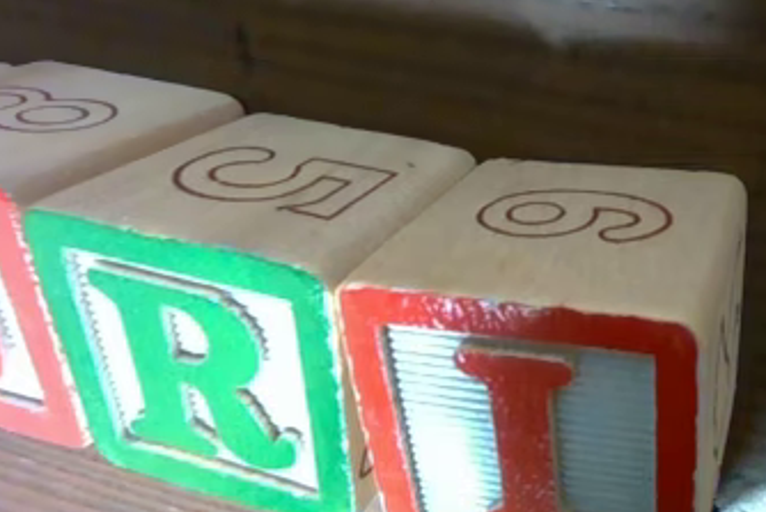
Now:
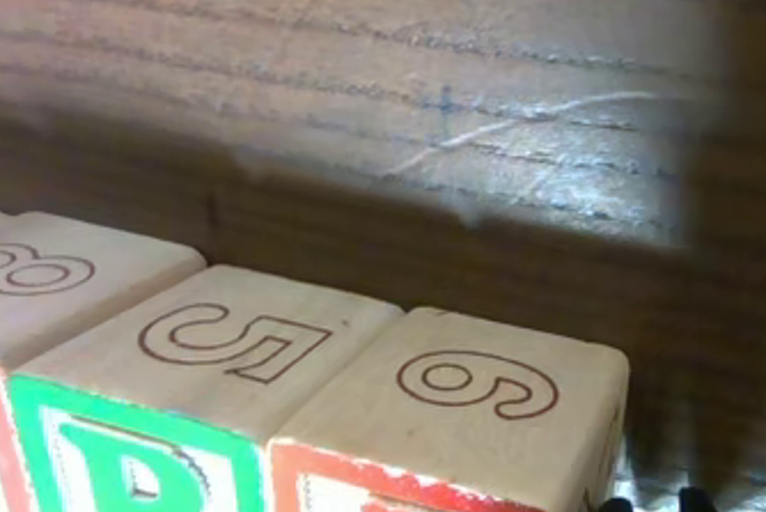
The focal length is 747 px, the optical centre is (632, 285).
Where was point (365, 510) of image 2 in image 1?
[459, 360]
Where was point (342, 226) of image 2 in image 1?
[399, 53]
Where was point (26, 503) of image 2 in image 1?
[58, 373]
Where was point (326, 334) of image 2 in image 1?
[390, 174]
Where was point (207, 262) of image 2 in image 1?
[245, 110]
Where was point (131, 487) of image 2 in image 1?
[175, 347]
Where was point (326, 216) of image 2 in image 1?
[380, 43]
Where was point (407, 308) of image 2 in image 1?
[478, 158]
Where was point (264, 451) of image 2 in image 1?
[333, 297]
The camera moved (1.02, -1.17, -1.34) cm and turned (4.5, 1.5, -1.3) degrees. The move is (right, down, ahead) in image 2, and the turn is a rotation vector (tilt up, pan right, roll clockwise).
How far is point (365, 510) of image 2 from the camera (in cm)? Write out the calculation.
Match in image 1: (459, 360)
Lens distortion: small
Corrected for the turn = (459, 360) rotated by (-4.5, -1.5, 1.3) degrees = (434, 416)
Parallax in y = 416 - 510 = -94 px
Pixels from centre = 416 - 285 = 131 px
Depth = (focal length × move down - pixels from centre × move ahead) / parallax = (747 × (-1.17) - 131 × (-1.34)) / (-94) = (-873.99 - (-175.54)) / (-94) = -698.45 / (-94) = 7.4 cm
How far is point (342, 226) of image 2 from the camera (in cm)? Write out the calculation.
Match in image 1: (399, 53)
Lens distortion: small
Corrected for the turn = (399, 53) rotated by (-4.5, -1.5, 1.3) degrees = (387, 109)
Parallax in y = 109 - 226 = -117 px
Pixels from centre = 109 - 285 = -176 px
Depth = (focal length × move down - pixels from centre × move ahead) / parallax = (747 × (-1.17) - (-176) × (-1.34)) / (-117) = (-873.99 - 235.84) / (-117) = -1109.83 / (-117) = 9.5 cm
